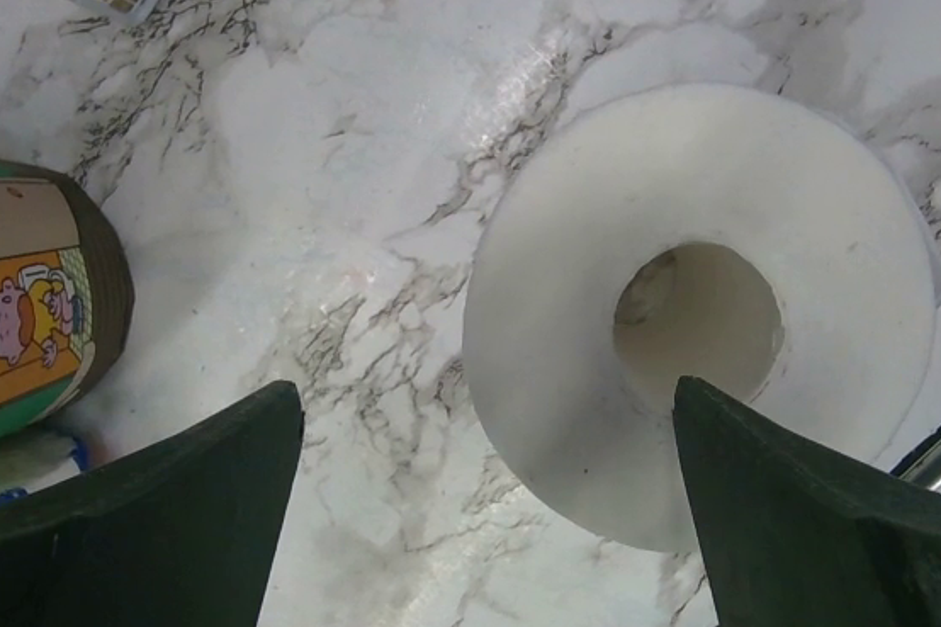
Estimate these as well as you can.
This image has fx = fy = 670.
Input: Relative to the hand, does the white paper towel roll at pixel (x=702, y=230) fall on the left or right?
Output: Right.
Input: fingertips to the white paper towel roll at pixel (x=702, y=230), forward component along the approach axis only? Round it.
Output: Approx. 0.03 m.
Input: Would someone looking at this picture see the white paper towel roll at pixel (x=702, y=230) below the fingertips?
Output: No.
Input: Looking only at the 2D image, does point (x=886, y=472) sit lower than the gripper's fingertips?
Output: Yes.
